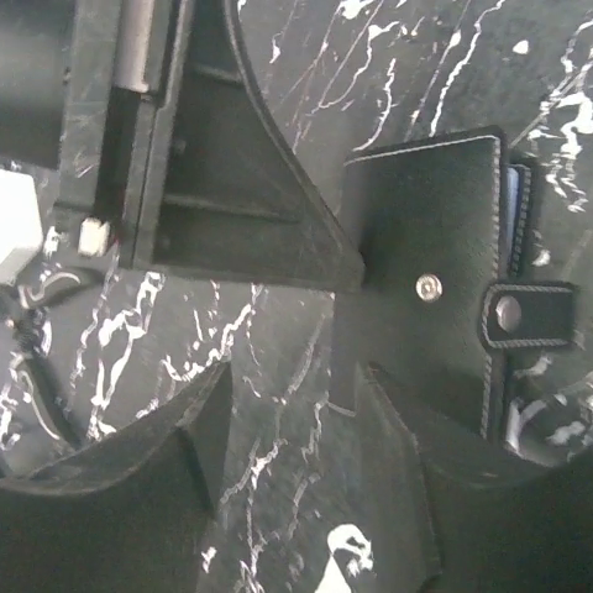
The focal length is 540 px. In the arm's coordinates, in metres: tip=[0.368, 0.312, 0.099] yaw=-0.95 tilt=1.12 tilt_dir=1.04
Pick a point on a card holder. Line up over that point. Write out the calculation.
Card holder: pixel (446, 309)
Where the gripper would land: (398, 364)
Offset right in the picture: about 0.021 m
Offset up in the picture: about 0.019 m
Picture right, in the arm's axes = (cos(yaw), sin(yaw)) = (cos(-0.95), sin(-0.95)) = (0.582, -0.813)
Picture up, in the arm's axes = (-sin(yaw), cos(yaw)) = (0.813, 0.582)
Move = offset right * picture right + offset up * picture up = 0.021 * (0.582, -0.813) + 0.019 * (0.813, 0.582) = (0.028, -0.006) m
Goal = tip + move = (0.368, 0.312) + (0.028, -0.006) = (0.396, 0.306) m
Length of the move = sqrt(0.028^2 + (-0.006)^2) = 0.029 m
Lined up to begin with (within 0.02 m)? 0.029 >= 0.02, so no
